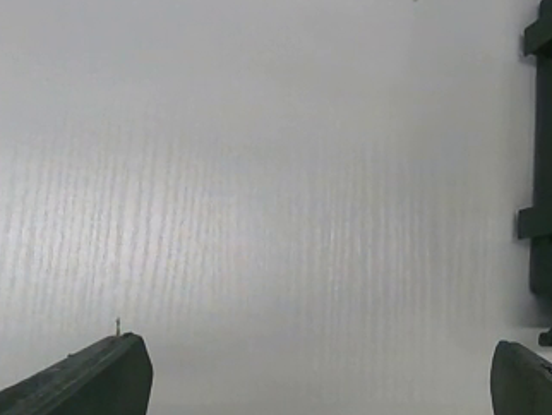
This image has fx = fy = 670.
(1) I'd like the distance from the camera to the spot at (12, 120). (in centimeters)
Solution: Roughly 27.4 centimeters from the viewpoint.
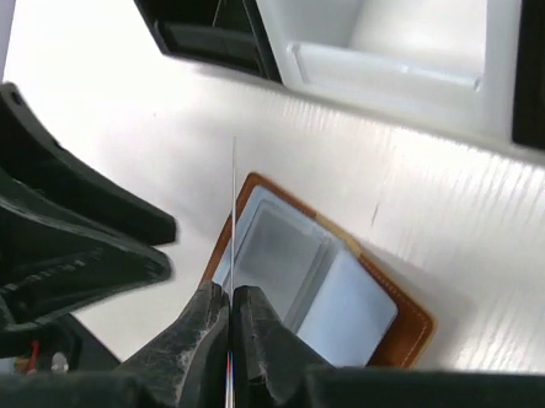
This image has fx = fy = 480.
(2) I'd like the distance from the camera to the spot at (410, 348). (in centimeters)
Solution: Roughly 23.4 centimeters from the viewpoint.
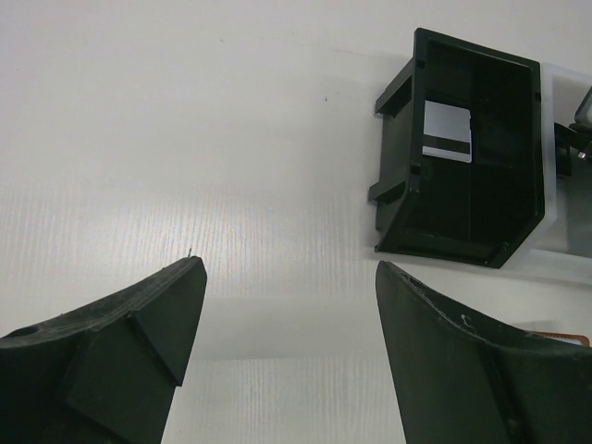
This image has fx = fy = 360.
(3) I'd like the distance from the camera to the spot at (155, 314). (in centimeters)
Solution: Roughly 10.1 centimeters from the viewpoint.
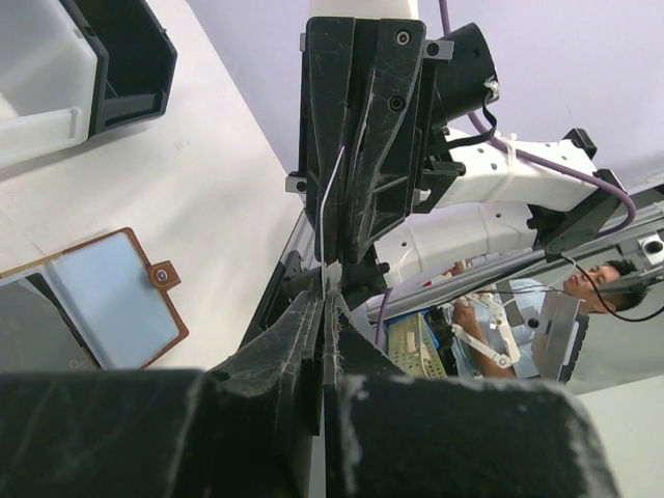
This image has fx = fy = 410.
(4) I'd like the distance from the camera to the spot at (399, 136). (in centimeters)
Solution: Roughly 20.7 centimeters from the viewpoint.
